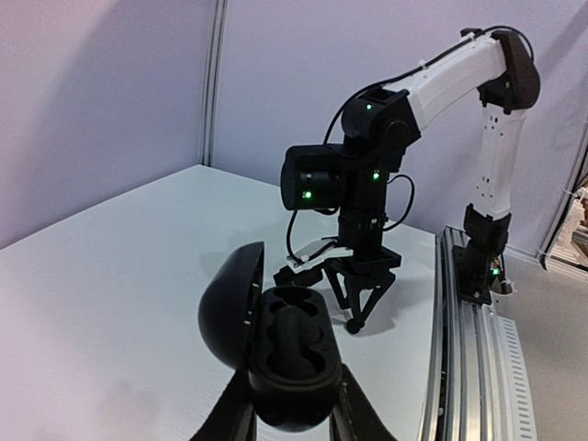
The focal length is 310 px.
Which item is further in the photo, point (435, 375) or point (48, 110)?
point (48, 110)

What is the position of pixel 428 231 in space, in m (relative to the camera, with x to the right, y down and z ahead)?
(0.363, 0.042, 0.773)

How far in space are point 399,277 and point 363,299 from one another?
0.121 meters

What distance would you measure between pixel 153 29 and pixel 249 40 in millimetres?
279

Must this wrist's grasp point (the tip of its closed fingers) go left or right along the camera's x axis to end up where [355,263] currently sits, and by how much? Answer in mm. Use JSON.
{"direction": "right", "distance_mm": 72}

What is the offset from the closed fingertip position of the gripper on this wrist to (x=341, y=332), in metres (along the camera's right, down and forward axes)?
(0.066, 0.103, 0.301)

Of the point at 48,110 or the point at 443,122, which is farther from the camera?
the point at 443,122

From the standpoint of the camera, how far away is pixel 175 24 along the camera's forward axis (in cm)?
65.7

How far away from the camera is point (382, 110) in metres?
0.299

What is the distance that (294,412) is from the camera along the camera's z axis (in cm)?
6.3

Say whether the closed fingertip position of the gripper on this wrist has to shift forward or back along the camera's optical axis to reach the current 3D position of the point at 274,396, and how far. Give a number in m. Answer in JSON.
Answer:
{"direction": "back", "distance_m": 0.030}

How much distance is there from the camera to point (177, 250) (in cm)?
51.1

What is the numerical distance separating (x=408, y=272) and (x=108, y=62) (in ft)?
2.438

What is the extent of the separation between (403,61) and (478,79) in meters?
0.387

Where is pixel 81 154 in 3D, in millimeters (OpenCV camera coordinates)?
(-442, -127, 545)

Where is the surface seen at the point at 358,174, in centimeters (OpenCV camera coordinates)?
(7.3, -4.5, 33.1)

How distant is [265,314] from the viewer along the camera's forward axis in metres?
0.087

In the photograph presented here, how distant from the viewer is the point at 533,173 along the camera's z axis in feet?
2.000

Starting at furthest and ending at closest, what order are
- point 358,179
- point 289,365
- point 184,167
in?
1. point 184,167
2. point 358,179
3. point 289,365

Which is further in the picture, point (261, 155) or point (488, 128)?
point (261, 155)

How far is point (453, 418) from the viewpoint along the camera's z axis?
275 mm

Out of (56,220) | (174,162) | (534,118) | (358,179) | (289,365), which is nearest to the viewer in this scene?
(289,365)

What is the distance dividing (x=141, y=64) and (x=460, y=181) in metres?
0.821

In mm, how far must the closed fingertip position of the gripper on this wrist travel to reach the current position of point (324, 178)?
251

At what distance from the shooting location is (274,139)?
0.865 meters

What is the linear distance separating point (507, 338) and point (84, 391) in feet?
1.933

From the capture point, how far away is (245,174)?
947mm
